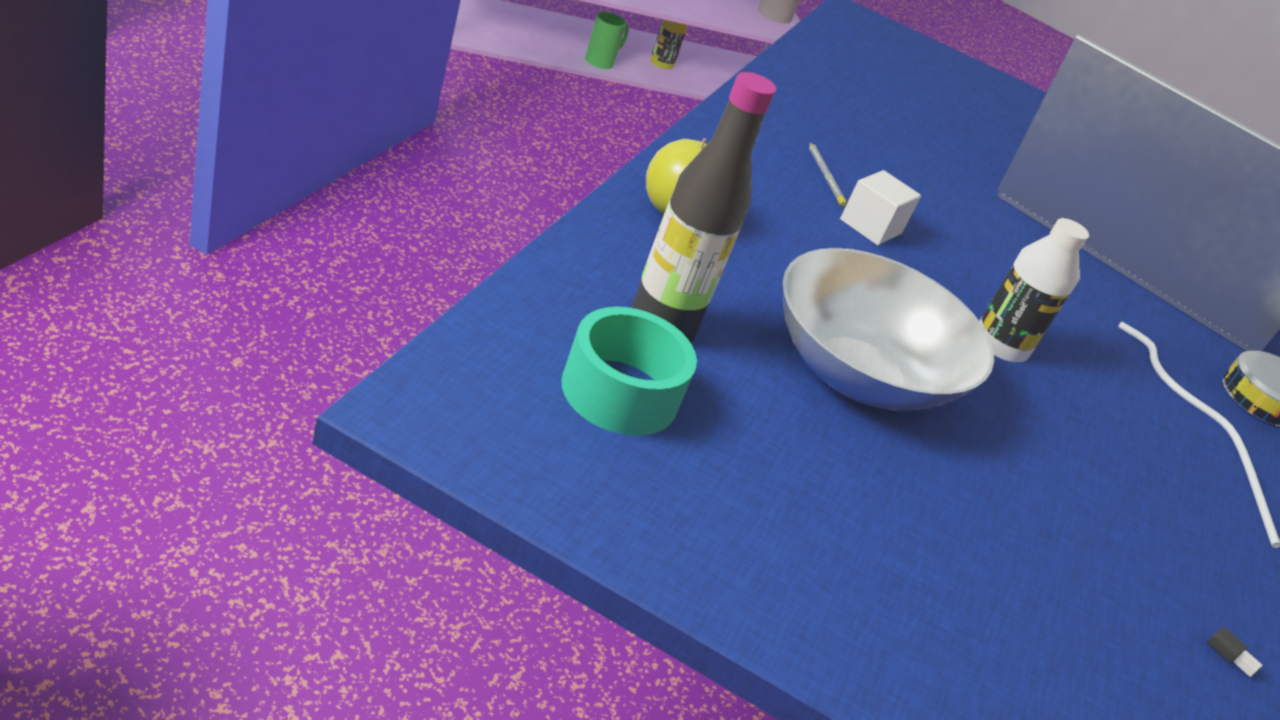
the bottle near x=705, y=213 or the cube near x=880, y=207 nearer to camera
[A] the bottle [B] the cube
A
How far away does the plug near x=1233, y=650 sit from the point where this was shot?
[A] 0.89m [B] 0.44m [C] 3.69m [D] 1.82m
A
In this image, is the laptop near x=1158, y=191 over 2m away from the camera?
[A] Yes [B] No
B
camera to the spot at pixel x=215, y=613 distance pls
[A] 3.09m [B] 1.41m [C] 14.82m [D] 6.77m
B
Say which is nearer to the lens: the spot at pixel x=1014, y=127 or the spot at pixel x=1239, y=640.
[A] the spot at pixel x=1014, y=127 [B] the spot at pixel x=1239, y=640
B
